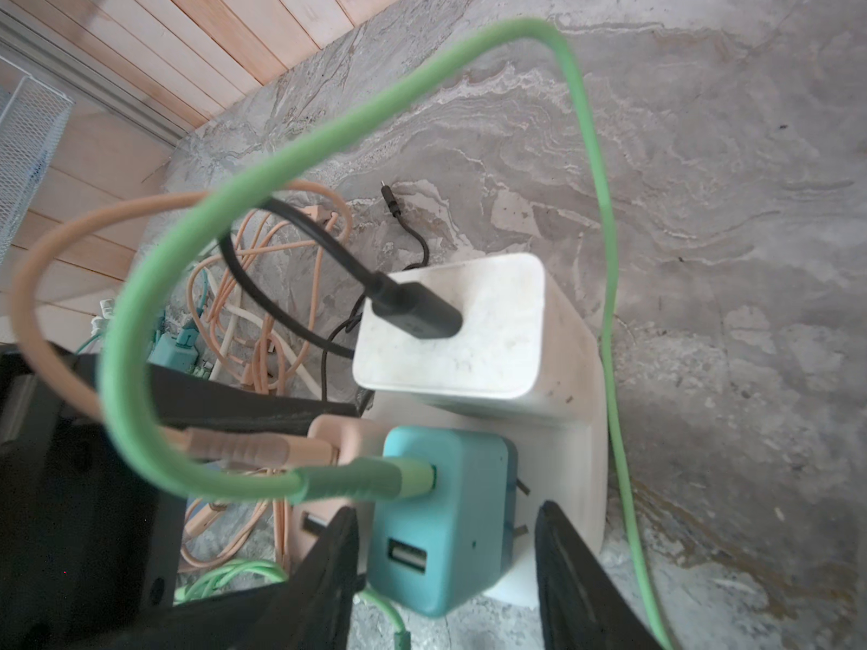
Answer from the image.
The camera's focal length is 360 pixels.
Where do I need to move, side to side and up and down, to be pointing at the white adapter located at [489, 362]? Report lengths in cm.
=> Right by 1.3 cm and up by 4.3 cm.
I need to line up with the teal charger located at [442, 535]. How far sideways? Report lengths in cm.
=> Right by 0.2 cm.
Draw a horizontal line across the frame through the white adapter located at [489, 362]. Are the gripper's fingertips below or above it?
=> Below.
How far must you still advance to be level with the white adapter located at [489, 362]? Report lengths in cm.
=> About 0.6 cm.
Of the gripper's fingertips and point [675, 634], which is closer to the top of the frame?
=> The gripper's fingertips.
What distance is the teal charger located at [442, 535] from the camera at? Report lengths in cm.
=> About 8.4 cm.
